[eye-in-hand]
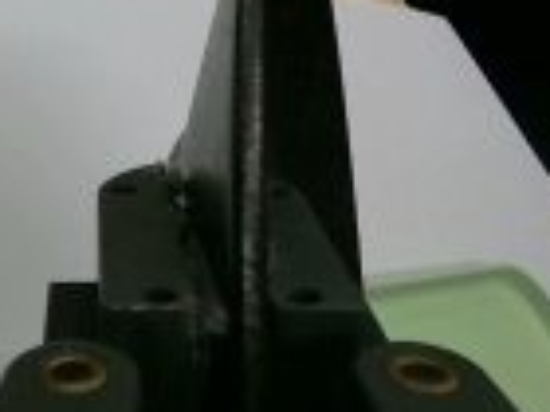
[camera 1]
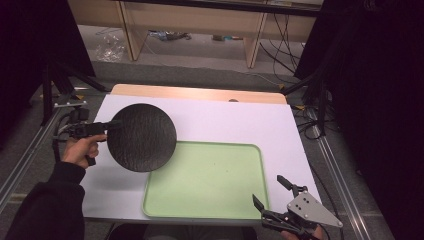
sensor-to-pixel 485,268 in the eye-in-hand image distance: 0.501 meters
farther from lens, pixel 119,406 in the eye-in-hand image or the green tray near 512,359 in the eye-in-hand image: The green tray near 512,359 in the eye-in-hand image
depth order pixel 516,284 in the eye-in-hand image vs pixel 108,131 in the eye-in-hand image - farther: Pixel 516,284 in the eye-in-hand image
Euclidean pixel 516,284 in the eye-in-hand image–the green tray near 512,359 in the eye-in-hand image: 0.059 meters
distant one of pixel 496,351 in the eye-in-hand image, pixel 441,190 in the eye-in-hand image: Pixel 441,190 in the eye-in-hand image
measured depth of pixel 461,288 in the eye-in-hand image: 0.485 meters
